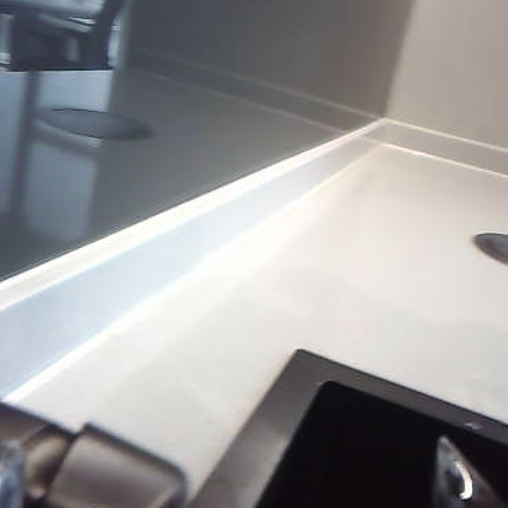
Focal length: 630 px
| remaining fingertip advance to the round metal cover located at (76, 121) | 10.0 inches |
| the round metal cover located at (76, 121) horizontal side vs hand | left |
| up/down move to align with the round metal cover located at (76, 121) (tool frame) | 1.5 inches down |
